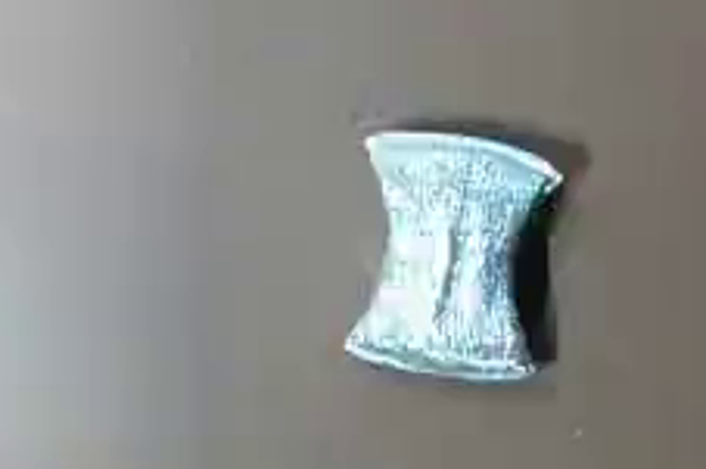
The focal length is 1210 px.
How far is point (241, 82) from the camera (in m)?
0.595
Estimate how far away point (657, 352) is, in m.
0.612
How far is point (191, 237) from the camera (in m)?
0.608
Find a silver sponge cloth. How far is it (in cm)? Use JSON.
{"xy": [458, 262], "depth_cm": 58.9}
